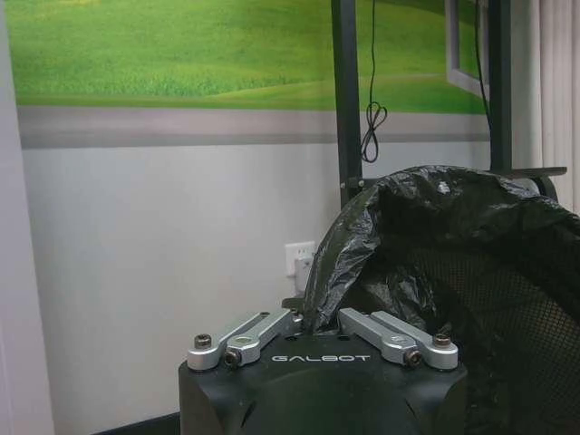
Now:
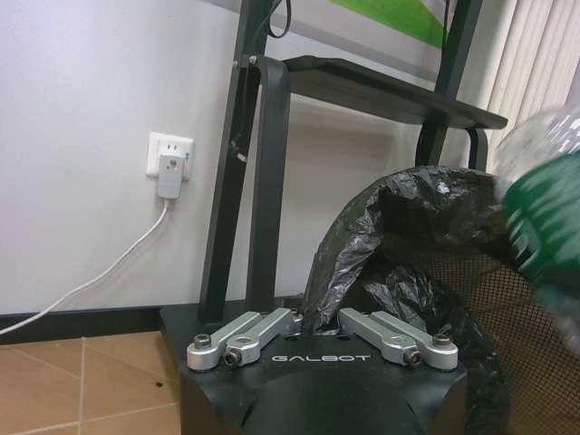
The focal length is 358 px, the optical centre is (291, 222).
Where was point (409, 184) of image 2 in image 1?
moved
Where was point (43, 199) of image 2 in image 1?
[223, 311]
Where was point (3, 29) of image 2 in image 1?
[191, 204]
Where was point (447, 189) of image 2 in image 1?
moved
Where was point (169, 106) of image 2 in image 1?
[294, 222]
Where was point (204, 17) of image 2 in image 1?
[306, 154]
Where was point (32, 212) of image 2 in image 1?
[217, 322]
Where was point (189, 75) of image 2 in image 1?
[304, 196]
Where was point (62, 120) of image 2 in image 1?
[228, 252]
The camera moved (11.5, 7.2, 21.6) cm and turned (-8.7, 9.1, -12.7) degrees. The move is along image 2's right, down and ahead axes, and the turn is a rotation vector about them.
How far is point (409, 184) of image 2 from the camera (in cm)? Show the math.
In image 1: it moved, so can't triangulate
Depth by eye ≈ 21.7 cm
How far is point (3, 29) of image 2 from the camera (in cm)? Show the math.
In image 1: (191, 204)
Lens distortion: small
Without the rotation = (191, 204) rotated by (8.7, -9.1, 12.7) degrees = (137, 116)
Disparity in x = 137 - 3 = 134 px
Pixels from centre = 137 - 291 = -154 px
Depth = (focal length · move right - pixels from centre · move ahead) / disparity = (358 · 11.5 - (-154) · 21.6) / 134 = (4117 - (-3326.4)) / 134 = 7443.4 / 134 = 55.5 cm
